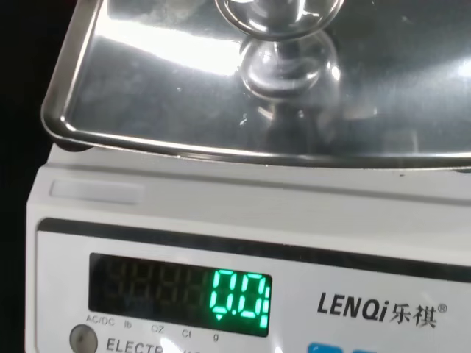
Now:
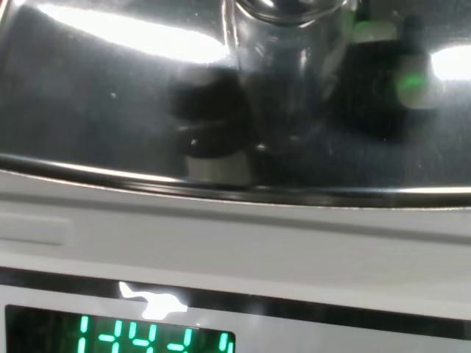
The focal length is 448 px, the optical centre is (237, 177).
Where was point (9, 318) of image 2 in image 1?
[92, 264]
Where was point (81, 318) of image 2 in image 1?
[148, 265]
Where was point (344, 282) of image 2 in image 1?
[361, 235]
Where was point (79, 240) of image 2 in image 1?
[149, 202]
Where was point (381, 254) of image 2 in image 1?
[392, 214]
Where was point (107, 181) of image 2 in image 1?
[174, 152]
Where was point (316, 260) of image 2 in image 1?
[339, 219]
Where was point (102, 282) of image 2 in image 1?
[167, 235]
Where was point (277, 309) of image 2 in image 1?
[306, 256]
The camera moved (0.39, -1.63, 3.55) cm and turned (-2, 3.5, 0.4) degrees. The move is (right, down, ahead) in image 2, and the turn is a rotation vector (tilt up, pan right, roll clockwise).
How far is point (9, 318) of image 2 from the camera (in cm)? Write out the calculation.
Match in image 1: (92, 264)
Lens distortion: small
Corrected for the turn = (92, 264) rotated by (2, -3.5, -0.4) degrees = (63, 251)
Shift in y = 251 - 318 = -67 px
Pixels from centre = 251 - 177 = 74 px
Depth = (focal length * move down - pixels from centre * move ahead) / shift = (448 * (-1.63) - 74 * 3.55) / (-67) = (-730.24 - 262.7) / (-67) = -992.94 / (-67) = 14.8 cm
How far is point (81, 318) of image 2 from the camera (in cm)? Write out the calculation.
Match in image 1: (148, 265)
Lens distortion: small
Corrected for the turn = (148, 265) rotated by (2, -3.5, -0.4) degrees = (120, 251)
Shift in y = 251 - 318 = -67 px
Pixels from centre = 251 - 177 = 74 px
Depth = (focal length * move down - pixels from centre * move ahead) / shift = (448 * (-1.63) - 74 * 3.55) / (-67) = (-730.24 - 262.7) / (-67) = -992.94 / (-67) = 14.8 cm
